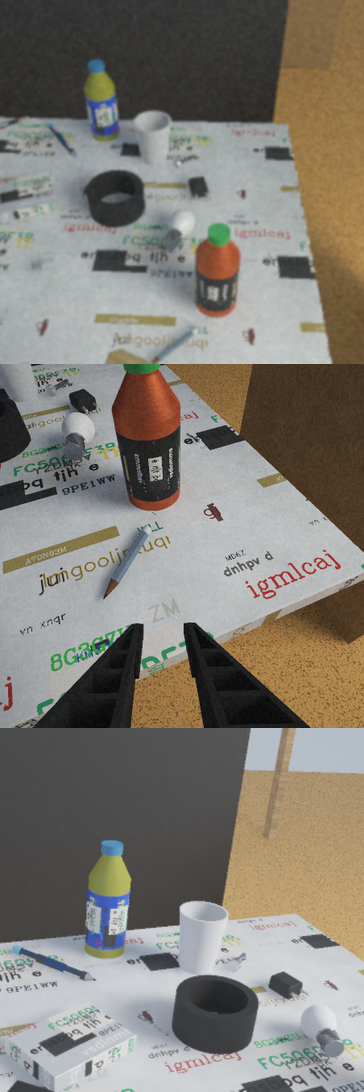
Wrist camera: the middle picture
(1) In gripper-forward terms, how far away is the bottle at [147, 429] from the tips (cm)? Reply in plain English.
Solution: In the pointing direction, the distance still to close between the jaws and the bottle at [147, 429] is 13.2 cm.
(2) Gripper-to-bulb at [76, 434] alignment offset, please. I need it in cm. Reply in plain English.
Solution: The gripper is lined up with the bulb at [76, 434] once it moves 10.7 cm to the left and 13.6 cm up.
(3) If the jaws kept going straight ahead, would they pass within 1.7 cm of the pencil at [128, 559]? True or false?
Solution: false
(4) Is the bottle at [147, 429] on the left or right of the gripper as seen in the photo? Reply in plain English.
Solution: With the gripper as reference, the bottle at [147, 429] sits to the left.
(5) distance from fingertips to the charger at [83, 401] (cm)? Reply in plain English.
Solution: Distance from the claw tips to the charger at [83, 401] is estimated at 43.0 cm.
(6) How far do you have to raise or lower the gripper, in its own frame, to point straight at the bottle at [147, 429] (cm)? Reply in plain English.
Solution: In the end effector frame, the vertical misalignment between the approach axis and the bottle at [147, 429] is 11.3 cm up.
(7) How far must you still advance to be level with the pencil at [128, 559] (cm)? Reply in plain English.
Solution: Counting only the direction the gripper points, the pencil at [128, 559] is ahead of the jaw tips by 14.5 cm.
